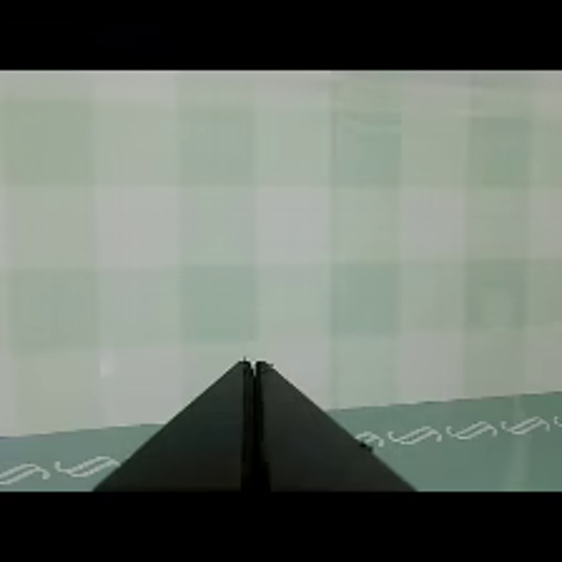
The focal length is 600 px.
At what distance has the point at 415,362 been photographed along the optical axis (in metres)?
0.326

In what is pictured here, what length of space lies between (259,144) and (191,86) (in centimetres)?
4.2

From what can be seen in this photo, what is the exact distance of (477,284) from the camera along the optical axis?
0.330 metres

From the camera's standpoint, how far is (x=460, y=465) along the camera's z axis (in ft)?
1.107

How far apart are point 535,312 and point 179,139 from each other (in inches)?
8.57

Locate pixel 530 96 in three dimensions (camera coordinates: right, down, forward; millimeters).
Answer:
(146, -106, 328)

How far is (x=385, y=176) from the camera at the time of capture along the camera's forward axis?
31.3 cm

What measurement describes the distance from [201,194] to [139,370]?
0.299 feet

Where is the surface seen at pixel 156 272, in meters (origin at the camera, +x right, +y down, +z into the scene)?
(-0.051, -0.009, 0.292)

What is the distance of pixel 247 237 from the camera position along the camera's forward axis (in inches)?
11.82

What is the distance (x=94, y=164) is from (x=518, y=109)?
0.225 meters

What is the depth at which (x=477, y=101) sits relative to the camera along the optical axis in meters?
0.321

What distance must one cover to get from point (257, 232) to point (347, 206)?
49mm

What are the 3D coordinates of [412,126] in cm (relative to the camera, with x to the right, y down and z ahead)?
(7.9, -8.6, 31.4)

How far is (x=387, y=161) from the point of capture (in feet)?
1.026

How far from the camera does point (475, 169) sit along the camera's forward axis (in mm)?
324

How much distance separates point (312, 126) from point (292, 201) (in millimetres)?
39

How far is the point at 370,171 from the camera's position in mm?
311
